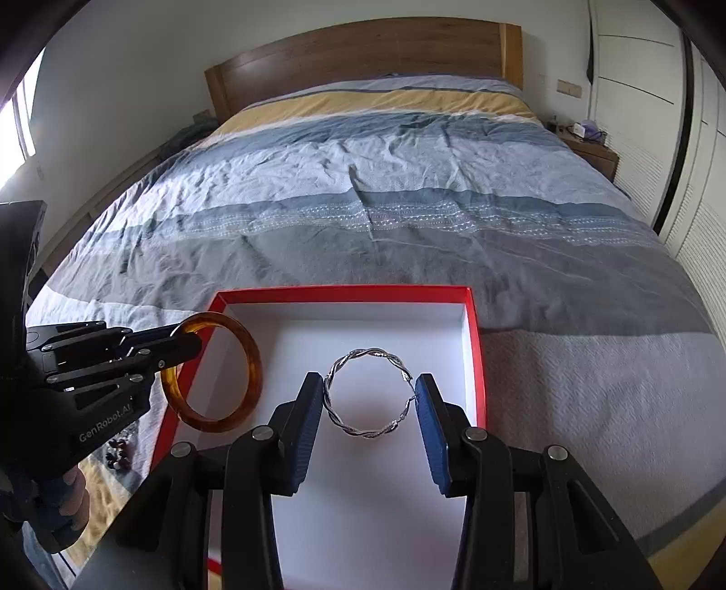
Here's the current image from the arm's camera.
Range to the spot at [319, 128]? 0.748 metres
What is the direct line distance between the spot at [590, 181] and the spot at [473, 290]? 0.447 metres
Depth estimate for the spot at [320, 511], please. 0.140 metres
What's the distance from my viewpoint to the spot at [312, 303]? 0.214 metres
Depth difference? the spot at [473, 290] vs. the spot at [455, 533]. 0.114 metres
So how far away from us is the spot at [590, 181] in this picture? 0.383 metres
